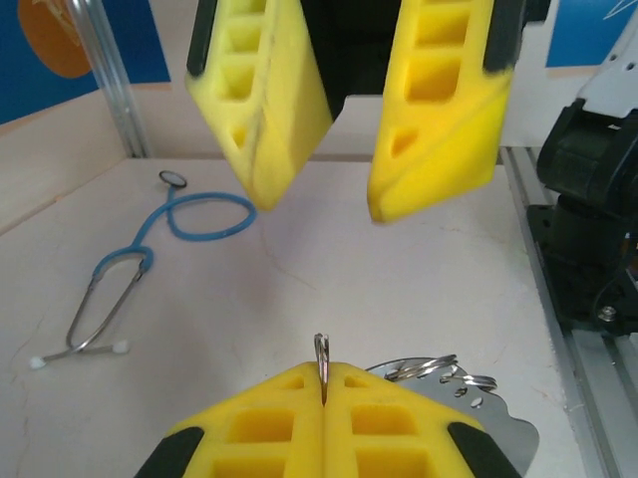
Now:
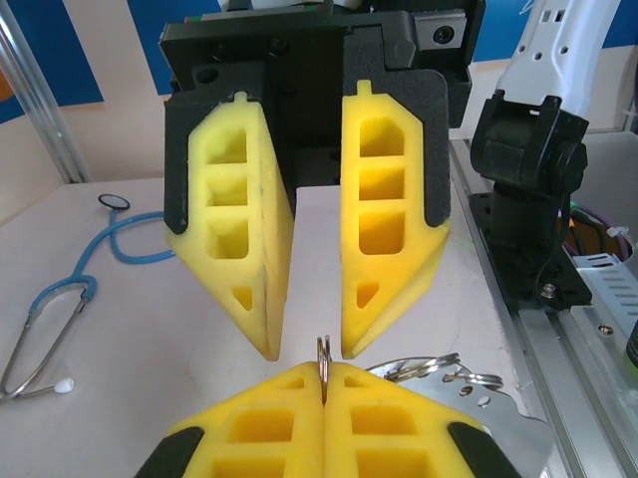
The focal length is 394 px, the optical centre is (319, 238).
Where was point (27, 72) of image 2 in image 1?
[105, 50]
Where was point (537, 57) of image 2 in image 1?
[629, 67]
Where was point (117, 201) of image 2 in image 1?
[175, 179]
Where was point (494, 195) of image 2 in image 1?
[557, 208]
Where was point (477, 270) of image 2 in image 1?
[529, 283]
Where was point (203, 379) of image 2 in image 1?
[248, 358]
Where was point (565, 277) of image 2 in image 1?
[627, 302]
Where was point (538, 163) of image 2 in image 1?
[613, 180]
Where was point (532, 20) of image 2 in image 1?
[630, 28]
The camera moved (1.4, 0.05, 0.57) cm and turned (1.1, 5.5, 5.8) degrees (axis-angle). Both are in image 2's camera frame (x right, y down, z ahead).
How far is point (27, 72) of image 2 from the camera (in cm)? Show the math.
In image 1: (105, 50)
Lens distortion: small
Without the rotation = (105, 50) rotated by (-1.1, -5.5, -5.8) degrees = (36, 74)
Parallax in x = 36 − 27 = 9 px, too small to triangulate
Estimated depth ≈ 69.5 cm
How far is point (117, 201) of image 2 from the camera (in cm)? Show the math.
In image 1: (175, 179)
Lens distortion: small
Without the rotation = (175, 179) rotated by (-1.1, -5.5, -5.8) degrees = (126, 202)
Parallax in x = 126 − 117 = 9 px, too small to triangulate
Estimated depth ≈ 62.1 cm
